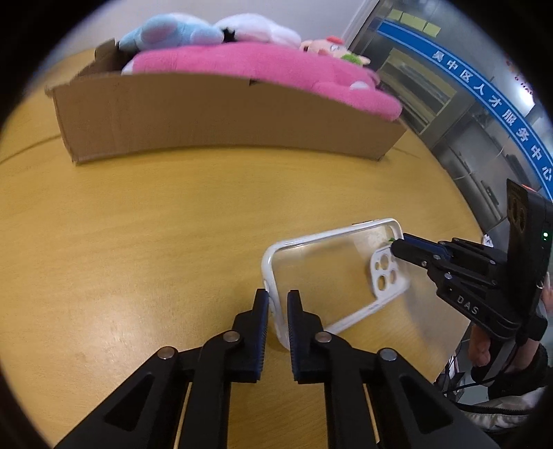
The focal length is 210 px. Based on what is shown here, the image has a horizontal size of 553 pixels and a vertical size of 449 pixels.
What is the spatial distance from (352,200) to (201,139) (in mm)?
186

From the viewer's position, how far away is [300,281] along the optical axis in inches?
6.29

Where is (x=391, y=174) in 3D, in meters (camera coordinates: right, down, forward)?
(0.212, -0.116, 0.336)

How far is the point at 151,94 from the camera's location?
11.6 centimetres

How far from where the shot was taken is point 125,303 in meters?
0.112

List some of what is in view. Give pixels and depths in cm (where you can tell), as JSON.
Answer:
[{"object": "clear phone case", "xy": [332, 273]}, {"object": "cardboard box", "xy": [225, 117], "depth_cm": 17.4}, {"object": "yellow table", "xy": [138, 225], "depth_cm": 14.3}, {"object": "pink plush", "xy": [263, 69], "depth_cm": 17.6}]

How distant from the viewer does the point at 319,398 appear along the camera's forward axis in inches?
4.95

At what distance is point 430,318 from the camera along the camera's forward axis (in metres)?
0.202

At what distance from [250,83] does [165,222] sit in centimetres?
13.7

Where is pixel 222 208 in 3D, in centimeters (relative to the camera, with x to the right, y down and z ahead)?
(-4.5, -2.6, 17.7)

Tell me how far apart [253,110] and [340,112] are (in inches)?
3.84

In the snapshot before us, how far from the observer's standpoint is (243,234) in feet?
0.562

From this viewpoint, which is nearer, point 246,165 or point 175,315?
point 175,315

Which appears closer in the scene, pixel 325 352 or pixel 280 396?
pixel 325 352

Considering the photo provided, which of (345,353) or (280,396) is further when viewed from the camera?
(280,396)

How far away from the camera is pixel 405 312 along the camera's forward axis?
0.193 m

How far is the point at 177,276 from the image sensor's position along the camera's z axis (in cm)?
13.5

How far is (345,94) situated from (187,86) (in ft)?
0.600
